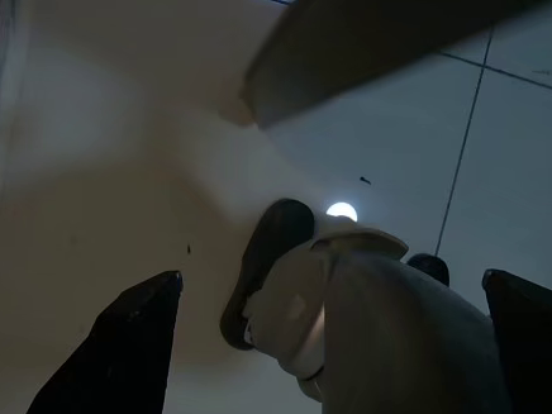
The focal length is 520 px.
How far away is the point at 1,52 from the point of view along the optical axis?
1.732 ft

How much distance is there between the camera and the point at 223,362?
23.54 inches

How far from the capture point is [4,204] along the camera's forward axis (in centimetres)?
54.4

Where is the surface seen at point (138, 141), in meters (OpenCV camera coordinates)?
(-0.144, -0.069, 0.558)

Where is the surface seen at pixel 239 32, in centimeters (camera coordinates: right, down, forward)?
(-3.8, -18.5, 56.2)

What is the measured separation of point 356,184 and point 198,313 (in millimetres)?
235

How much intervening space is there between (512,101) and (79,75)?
0.50 metres

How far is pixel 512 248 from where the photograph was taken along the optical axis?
0.65 meters

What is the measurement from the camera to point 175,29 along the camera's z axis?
1.812ft

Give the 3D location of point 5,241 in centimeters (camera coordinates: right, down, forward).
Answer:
(-28.0, 3.6, 54.8)

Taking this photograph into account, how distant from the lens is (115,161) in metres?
0.56

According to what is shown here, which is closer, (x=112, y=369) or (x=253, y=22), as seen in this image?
(x=112, y=369)

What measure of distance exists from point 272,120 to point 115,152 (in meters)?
0.17

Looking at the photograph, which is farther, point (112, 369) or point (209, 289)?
point (209, 289)

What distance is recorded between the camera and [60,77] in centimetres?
54.1

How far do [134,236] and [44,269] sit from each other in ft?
0.33

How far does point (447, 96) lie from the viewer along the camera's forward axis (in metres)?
0.61

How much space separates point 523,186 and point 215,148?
15.25 inches

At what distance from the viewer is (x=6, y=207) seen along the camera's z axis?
1.788ft

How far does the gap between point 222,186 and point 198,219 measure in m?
0.04

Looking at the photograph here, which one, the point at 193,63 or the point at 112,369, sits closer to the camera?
the point at 112,369
